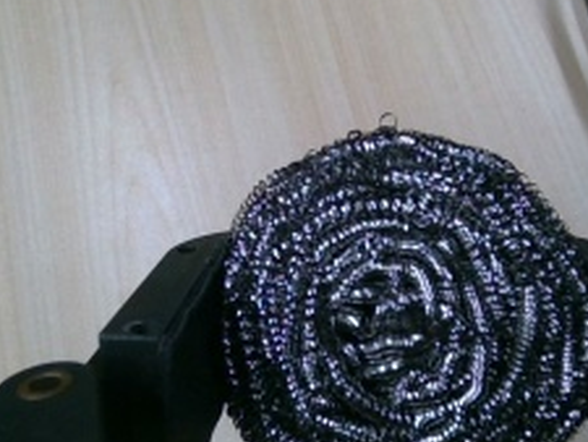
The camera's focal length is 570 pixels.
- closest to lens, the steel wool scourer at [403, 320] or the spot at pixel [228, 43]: The steel wool scourer at [403, 320]
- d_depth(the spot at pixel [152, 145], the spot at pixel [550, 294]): 12.7 centimeters
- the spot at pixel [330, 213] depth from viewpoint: 8.1 centimeters
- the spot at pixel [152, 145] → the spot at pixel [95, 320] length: 6.3 centimeters
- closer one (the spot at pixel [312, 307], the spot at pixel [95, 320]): The spot at pixel [312, 307]
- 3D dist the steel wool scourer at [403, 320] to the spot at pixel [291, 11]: 15.8 centimeters
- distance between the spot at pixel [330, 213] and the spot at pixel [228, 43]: 14.5 centimeters
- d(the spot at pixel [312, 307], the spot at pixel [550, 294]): 3.4 centimeters
